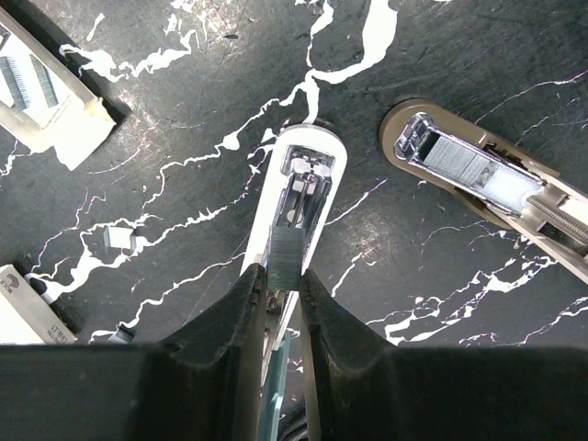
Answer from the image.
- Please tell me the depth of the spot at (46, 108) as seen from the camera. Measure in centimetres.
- approximately 14.8 cm
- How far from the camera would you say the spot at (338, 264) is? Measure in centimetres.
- approximately 19.4 cm
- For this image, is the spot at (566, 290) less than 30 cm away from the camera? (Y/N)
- Y
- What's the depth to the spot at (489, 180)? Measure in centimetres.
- approximately 15.2 cm
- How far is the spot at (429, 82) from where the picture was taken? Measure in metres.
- approximately 0.152 m
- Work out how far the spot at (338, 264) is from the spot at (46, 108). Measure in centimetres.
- approximately 14.0 cm
